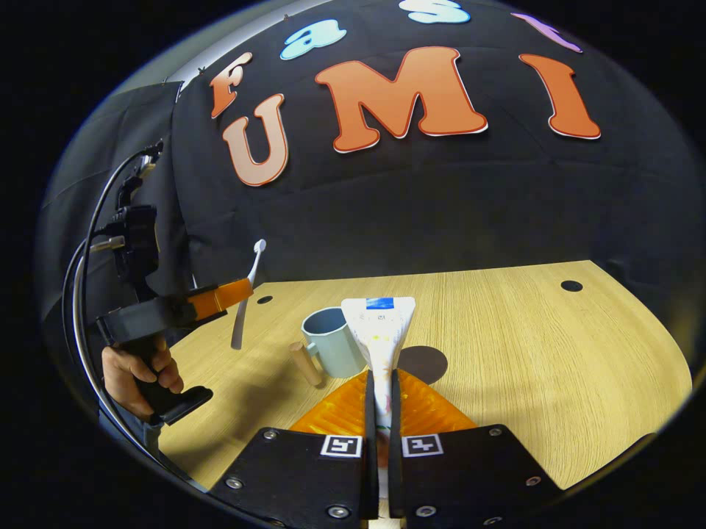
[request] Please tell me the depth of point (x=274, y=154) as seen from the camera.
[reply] 56.0 centimeters
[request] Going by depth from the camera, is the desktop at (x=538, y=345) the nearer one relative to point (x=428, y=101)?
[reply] yes
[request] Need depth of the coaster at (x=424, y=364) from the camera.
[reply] 27.9 centimeters
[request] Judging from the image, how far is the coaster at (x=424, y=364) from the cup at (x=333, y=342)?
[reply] 12.9 centimeters
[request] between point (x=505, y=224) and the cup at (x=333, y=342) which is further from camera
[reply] point (x=505, y=224)
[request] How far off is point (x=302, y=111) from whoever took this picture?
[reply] 46.5 centimeters
